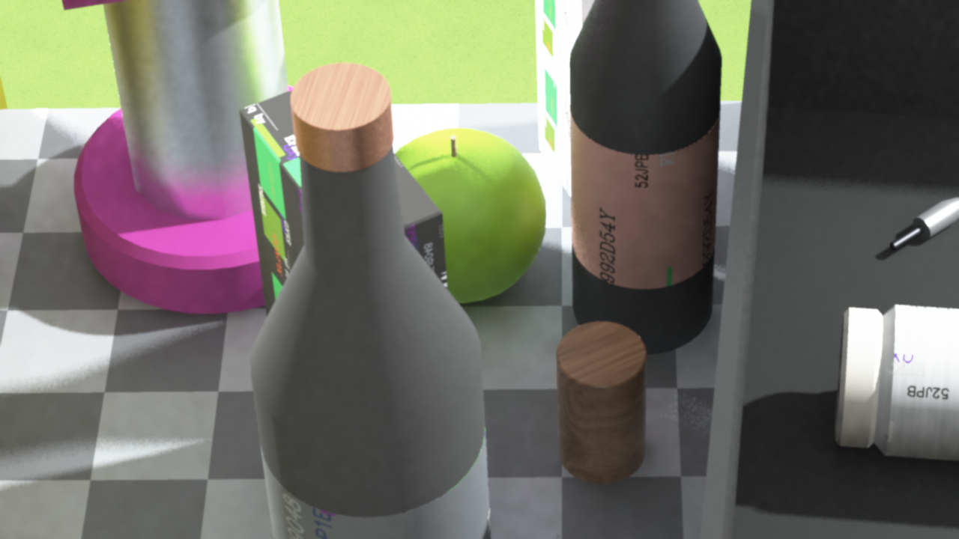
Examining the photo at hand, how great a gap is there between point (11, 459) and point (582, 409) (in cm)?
23.9

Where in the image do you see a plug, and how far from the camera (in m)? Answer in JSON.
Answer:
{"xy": [930, 222], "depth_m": 1.157}

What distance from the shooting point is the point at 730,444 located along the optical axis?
86.8 centimetres

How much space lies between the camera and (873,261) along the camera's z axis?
1.156 metres

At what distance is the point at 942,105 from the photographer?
1.214m

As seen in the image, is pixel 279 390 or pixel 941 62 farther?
pixel 941 62

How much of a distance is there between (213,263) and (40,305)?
0.284 ft

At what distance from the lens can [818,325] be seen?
1131 millimetres

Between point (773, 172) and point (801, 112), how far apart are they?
0.042 m

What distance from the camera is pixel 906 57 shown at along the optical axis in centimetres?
119.6

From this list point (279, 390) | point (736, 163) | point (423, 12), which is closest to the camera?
point (279, 390)

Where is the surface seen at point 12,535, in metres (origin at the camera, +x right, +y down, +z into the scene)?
(-0.187, 0.106, 1.069)

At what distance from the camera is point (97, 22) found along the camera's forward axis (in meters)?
2.681

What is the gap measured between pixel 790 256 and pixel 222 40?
0.876 ft

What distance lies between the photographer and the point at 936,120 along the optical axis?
3.993ft

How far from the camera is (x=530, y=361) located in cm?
112.6

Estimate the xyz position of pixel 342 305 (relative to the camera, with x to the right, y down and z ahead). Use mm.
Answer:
(-43, 11, 833)

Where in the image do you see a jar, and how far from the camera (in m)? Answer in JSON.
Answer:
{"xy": [900, 382], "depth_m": 1.037}

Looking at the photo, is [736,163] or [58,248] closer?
[736,163]
